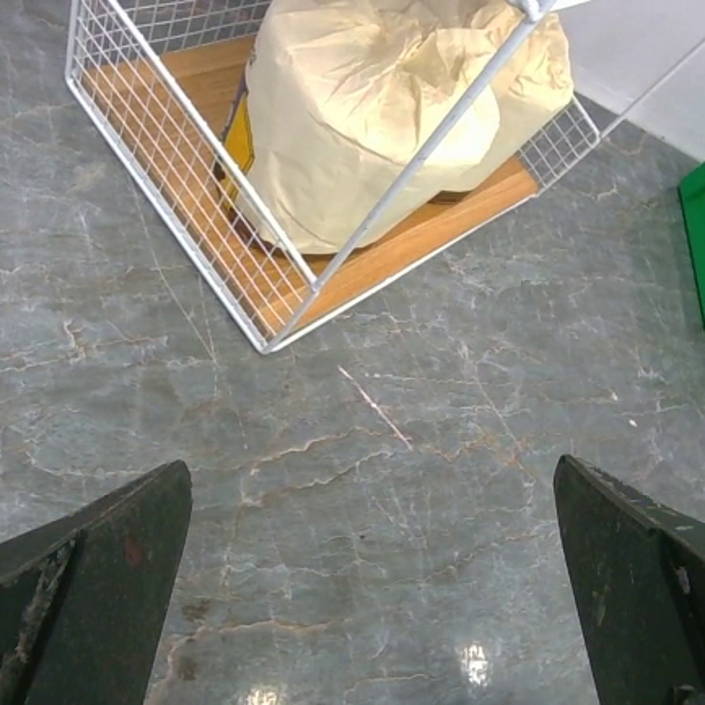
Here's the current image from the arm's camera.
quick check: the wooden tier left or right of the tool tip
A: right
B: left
B
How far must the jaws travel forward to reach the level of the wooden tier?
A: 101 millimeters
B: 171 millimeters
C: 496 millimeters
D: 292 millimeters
D
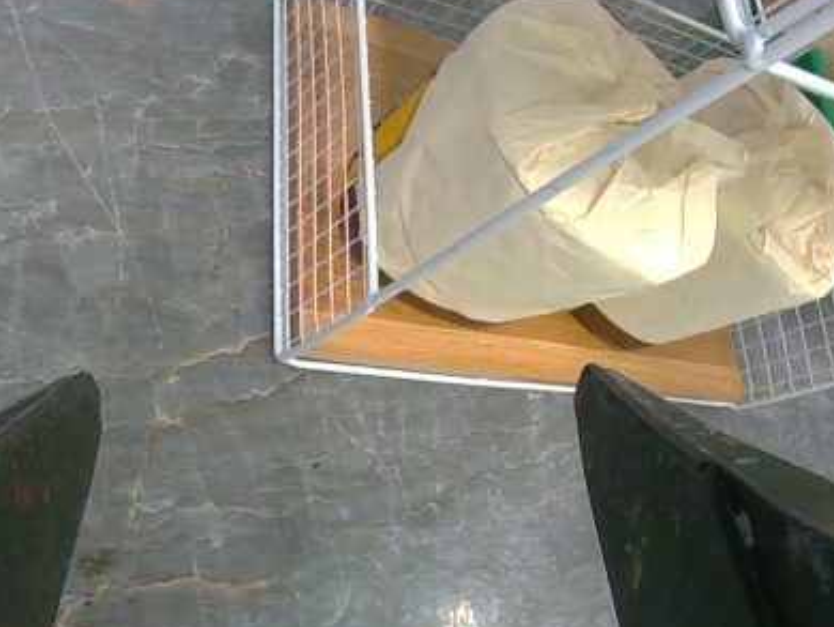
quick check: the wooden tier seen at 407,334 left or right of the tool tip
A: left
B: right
B
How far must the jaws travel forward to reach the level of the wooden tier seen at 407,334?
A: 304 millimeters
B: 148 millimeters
B
